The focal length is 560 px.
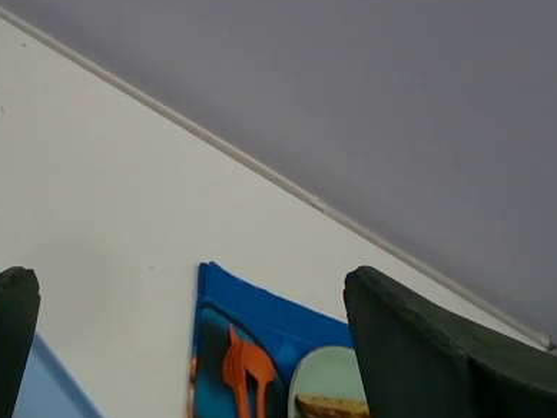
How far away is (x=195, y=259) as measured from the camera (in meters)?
0.578

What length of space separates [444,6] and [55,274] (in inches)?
19.34

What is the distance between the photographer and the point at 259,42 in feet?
2.166

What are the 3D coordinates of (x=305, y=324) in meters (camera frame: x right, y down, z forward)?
(0.029, 0.127, 0.622)

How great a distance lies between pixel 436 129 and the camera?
2.432 feet

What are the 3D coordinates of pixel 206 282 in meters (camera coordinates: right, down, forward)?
(-0.073, 0.074, 0.560)

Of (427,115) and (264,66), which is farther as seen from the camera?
(427,115)

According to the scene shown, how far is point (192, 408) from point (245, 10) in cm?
42.9

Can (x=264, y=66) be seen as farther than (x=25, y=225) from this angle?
Yes

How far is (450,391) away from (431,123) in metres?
0.678

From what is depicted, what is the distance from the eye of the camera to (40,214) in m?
0.483

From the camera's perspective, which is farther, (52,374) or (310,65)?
(310,65)

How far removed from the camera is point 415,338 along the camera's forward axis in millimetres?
105

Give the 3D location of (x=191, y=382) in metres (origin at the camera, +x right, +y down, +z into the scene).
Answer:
(-0.076, 0.152, 0.482)

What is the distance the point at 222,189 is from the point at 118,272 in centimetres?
21.1

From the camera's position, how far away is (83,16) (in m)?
0.639

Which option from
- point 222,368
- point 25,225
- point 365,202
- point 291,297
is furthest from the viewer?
point 365,202

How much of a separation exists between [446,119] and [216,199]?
12.09 inches

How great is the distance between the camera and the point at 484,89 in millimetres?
700

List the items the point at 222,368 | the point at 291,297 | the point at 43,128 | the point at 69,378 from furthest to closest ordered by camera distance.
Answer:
the point at 291,297, the point at 43,128, the point at 222,368, the point at 69,378

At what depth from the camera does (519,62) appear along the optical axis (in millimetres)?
677

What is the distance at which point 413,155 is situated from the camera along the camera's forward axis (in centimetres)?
76.8

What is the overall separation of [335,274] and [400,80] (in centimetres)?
24.9
